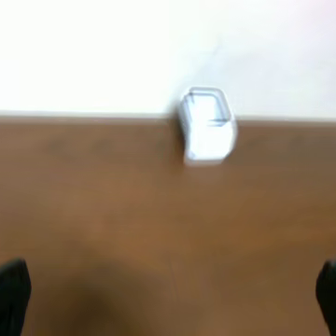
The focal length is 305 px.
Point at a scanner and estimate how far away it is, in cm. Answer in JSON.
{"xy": [206, 126], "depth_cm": 53.7}
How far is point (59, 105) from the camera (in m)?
0.600
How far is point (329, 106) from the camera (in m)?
0.767
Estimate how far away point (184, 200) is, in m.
0.484
